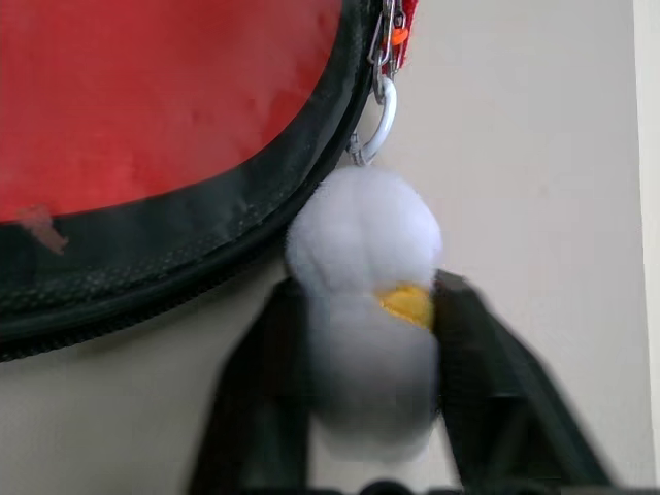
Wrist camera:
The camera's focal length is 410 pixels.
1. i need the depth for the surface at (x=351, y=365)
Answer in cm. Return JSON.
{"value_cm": 8}
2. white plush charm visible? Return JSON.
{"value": true}
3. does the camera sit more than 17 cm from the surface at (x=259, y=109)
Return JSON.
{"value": false}
